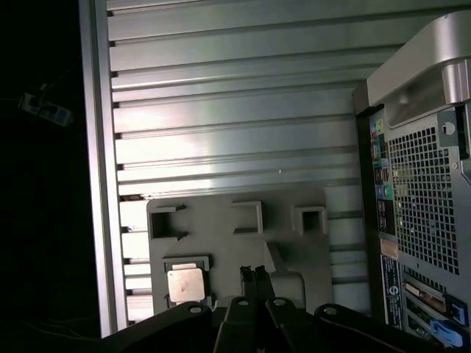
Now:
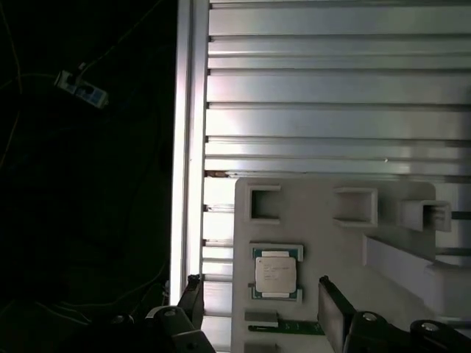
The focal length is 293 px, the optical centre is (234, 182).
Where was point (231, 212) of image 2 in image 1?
[146, 231]
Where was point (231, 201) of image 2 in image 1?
[145, 221]
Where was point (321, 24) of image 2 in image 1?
[212, 51]
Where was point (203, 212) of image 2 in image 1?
[122, 235]
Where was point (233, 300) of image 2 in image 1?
[155, 311]
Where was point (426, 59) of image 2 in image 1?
[308, 75]
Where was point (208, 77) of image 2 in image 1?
[114, 110]
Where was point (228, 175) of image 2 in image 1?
[143, 197]
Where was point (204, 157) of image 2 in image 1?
[118, 183]
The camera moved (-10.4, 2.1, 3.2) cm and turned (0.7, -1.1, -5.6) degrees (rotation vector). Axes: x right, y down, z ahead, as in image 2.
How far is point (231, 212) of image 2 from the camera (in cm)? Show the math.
Match in image 1: (146, 231)
Lens distortion: small
Corrected for the turn = (146, 231) rotated by (-0.7, 1.1, 5.6) degrees = (147, 226)
Shift in x = 147 − 231 = -84 px
Pixels from centre = 147 − 234 = -87 px
Depth = (focal length × move right − pixels from centre × move ahead) ÷ shift = (293 × (-10.4) − (-87) × 3.2) ÷ (-84) = (-3047.2 − (-278.4)) ÷ (-84) = -2768.8 ÷ (-84) = 33.0 cm
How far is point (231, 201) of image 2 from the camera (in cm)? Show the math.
Match in image 1: (145, 221)
Lens distortion: small
Corrected for the turn = (145, 221) rotated by (-0.7, 1.1, 5.6) degrees = (147, 216)
Shift in x = 147 − 231 = -84 px
Pixels from centre = 147 − 234 = -87 px
Depth = (focal length × move right − pixels from centre × move ahead) ÷ shift = (293 × (-10.4) − (-87) × 3.2) ÷ (-84) = (-3047.2 − (-278.4)) ÷ (-84) = -2768.8 ÷ (-84) = 33.0 cm
